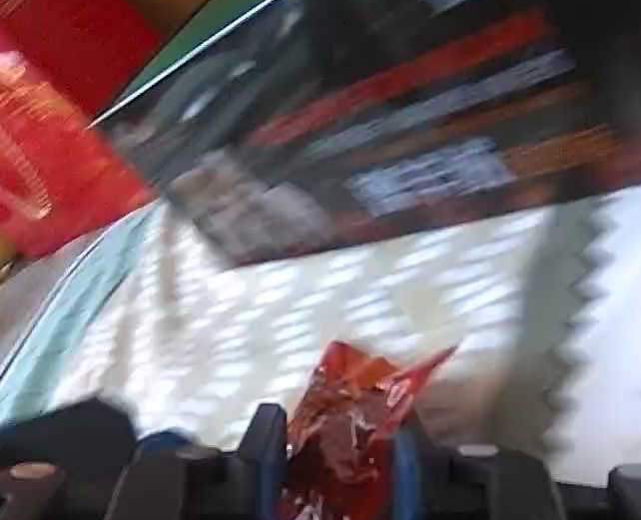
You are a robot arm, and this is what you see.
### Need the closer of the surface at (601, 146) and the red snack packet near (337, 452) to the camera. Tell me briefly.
It looks like the red snack packet near (337, 452) is nearer.

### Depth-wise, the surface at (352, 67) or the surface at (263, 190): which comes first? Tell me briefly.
The surface at (352, 67), it seems.

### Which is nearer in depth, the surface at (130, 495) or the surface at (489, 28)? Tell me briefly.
The surface at (130, 495), by the look of it.

